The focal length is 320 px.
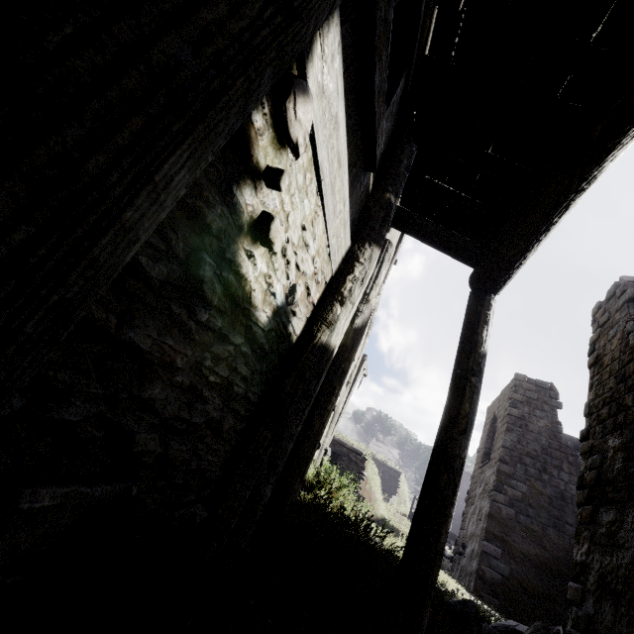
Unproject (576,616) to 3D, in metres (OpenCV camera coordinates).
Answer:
(5.55, 6.42, 6.79)

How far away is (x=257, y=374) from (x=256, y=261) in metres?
0.93

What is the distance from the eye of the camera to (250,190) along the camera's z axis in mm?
1512

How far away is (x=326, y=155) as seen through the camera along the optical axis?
6.78 feet

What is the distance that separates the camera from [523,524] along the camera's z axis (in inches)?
535

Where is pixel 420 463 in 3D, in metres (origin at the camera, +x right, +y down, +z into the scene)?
(22.27, 31.43, 68.19)

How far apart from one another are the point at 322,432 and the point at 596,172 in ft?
14.7

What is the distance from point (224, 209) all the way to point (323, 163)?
98cm

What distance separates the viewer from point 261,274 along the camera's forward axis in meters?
1.90

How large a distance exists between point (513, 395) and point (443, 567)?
10.9 meters

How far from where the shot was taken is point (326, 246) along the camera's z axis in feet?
8.94

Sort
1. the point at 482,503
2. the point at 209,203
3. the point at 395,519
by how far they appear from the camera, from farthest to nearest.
the point at 395,519, the point at 482,503, the point at 209,203

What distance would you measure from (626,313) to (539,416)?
8.99 m

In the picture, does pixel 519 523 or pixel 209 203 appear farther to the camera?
pixel 519 523

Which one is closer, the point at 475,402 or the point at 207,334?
the point at 207,334

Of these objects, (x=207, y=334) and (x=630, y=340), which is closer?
(x=207, y=334)

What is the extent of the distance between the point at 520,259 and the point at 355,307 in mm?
2766

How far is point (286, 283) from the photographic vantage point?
2.27 m

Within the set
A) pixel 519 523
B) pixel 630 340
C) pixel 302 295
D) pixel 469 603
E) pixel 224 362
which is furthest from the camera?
pixel 519 523

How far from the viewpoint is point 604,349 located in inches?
369

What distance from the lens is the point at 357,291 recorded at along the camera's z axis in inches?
128

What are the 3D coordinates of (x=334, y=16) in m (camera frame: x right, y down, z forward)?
(0.09, -1.52, 1.61)

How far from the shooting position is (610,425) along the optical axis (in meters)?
7.84
